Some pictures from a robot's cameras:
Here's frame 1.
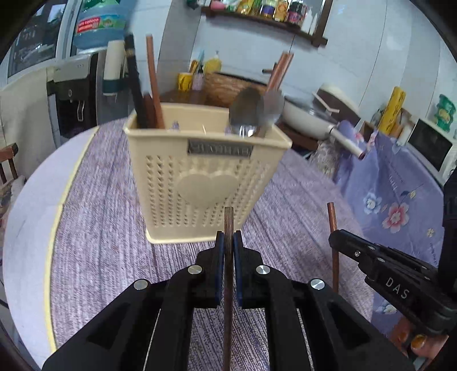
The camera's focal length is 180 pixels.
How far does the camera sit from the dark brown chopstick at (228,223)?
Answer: Measured from the camera, the dark brown chopstick at (228,223) is 12.5 cm away.
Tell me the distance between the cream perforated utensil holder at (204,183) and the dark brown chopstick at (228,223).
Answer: The vector from the cream perforated utensil holder at (204,183) to the dark brown chopstick at (228,223) has a length of 4.4 cm.
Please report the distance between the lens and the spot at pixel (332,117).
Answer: The depth of the spot at pixel (332,117) is 64.3 cm.
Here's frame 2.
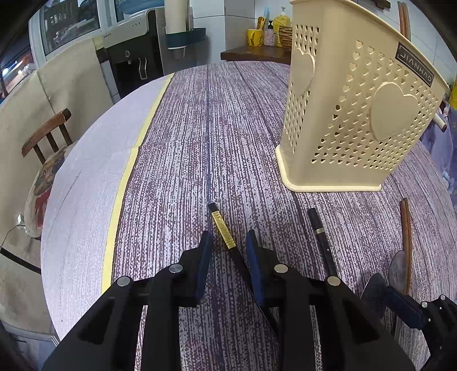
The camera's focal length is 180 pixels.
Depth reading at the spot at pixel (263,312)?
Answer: In this image, the depth of the spot at pixel (263,312) is roughly 9.5 cm.
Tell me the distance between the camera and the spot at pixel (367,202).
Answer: The distance between the camera and the spot at pixel (367,202) comes out to 14.0 cm.
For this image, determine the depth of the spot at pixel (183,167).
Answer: The distance from the camera to the spot at pixel (183,167) is 16.6 cm.
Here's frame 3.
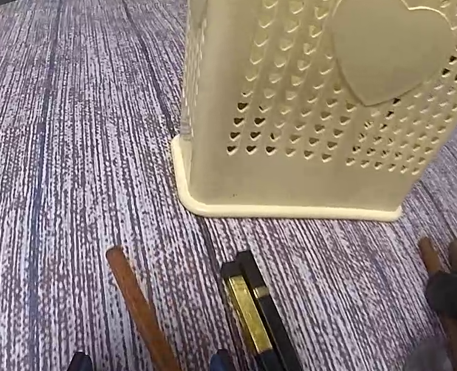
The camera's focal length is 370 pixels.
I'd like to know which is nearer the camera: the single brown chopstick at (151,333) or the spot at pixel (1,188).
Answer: In the comparison between the single brown chopstick at (151,333) and the spot at pixel (1,188), the closer to the camera is the single brown chopstick at (151,333).
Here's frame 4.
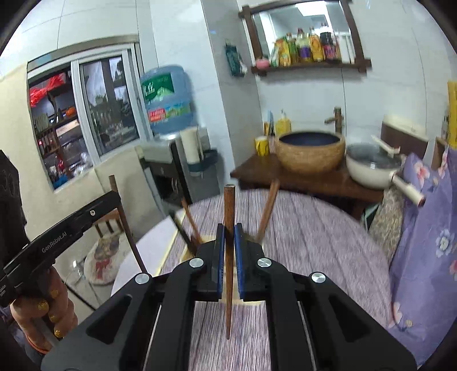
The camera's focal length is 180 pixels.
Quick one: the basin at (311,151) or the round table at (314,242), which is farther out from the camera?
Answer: Comparing how far the round table at (314,242) and the basin at (311,151) are from the camera, the farther is the basin.
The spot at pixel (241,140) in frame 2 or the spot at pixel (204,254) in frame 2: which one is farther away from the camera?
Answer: Of the spot at pixel (241,140) in frame 2 and the spot at pixel (204,254) in frame 2, the one sitting further away is the spot at pixel (241,140) in frame 2.
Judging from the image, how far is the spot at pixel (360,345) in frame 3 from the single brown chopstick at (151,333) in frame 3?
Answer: Going straight from the spot at pixel (360,345) in frame 3 to the single brown chopstick at (151,333) in frame 3 covers 8.6 cm.
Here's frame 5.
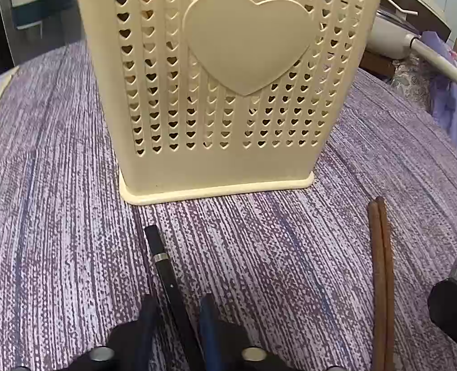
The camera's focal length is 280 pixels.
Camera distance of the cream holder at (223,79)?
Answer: Seen from the camera, the cream holder at (223,79) lies at a depth of 11.5 cm.
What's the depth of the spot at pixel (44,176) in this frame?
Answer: The z-distance from the camera to the spot at pixel (44,176) is 16.5 cm.
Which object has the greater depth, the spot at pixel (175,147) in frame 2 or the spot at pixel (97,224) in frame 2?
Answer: Between the spot at pixel (175,147) in frame 2 and the spot at pixel (97,224) in frame 2, the greater distance from the camera belongs to the spot at pixel (175,147) in frame 2.
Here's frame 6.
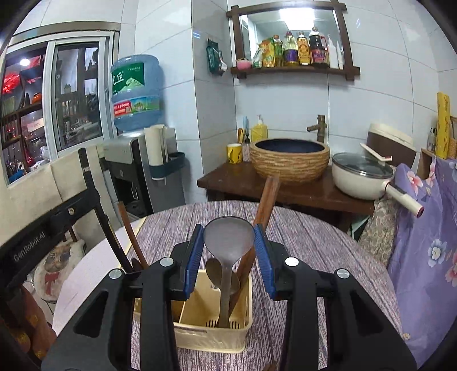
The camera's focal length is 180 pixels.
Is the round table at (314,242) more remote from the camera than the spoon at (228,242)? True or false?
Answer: True
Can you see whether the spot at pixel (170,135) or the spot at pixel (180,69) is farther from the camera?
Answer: Measured from the camera, the farther of the spot at pixel (170,135) and the spot at pixel (180,69) is the spot at pixel (170,135).
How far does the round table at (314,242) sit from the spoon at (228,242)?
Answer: Between the spoon at (228,242) and the round table at (314,242), the distance is 35.8 cm.
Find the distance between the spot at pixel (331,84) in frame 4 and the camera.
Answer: Relative to the camera, the spot at pixel (331,84) in frame 4 sits at a depth of 76.7 cm.
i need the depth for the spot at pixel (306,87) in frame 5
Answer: The depth at the spot at pixel (306,87) in frame 5 is 13.1 cm.
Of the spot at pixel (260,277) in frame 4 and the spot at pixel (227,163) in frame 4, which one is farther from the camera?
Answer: Of the two, the spot at pixel (227,163) in frame 4 and the spot at pixel (260,277) in frame 4, the farther is the spot at pixel (227,163) in frame 4.
